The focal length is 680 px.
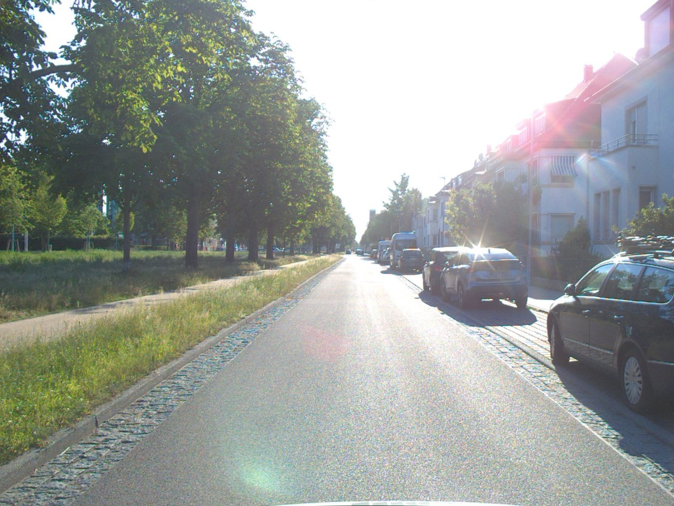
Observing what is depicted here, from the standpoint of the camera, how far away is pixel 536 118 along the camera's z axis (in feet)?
136

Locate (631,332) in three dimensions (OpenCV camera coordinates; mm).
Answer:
(2956, 761, 6701)

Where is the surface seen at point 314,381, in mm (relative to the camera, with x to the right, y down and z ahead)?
(-265, 1417, 7885)

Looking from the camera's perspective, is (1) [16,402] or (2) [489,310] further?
(2) [489,310]

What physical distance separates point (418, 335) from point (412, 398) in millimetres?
4984

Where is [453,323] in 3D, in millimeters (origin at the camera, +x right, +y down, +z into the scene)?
(2448, 1415, 14177)

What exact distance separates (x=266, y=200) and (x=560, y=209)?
862 inches

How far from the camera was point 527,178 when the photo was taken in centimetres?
4007

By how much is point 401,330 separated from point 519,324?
109 inches

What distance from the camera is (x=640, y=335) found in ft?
21.2

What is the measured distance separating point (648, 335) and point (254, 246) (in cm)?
4849

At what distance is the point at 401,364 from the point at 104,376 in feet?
12.2

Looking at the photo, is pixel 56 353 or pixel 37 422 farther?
pixel 56 353

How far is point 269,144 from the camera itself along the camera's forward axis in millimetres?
34092

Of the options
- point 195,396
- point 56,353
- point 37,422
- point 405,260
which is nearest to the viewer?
point 37,422

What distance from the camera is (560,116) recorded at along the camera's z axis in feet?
123

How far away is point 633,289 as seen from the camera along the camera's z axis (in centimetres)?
690

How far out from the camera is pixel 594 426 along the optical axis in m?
6.08

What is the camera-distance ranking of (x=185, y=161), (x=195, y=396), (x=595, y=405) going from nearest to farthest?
(x=595, y=405) → (x=195, y=396) → (x=185, y=161)

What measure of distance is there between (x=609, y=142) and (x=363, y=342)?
781 inches

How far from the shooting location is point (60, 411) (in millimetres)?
6045

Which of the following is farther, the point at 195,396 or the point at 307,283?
the point at 307,283

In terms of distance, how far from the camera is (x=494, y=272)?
17541 mm
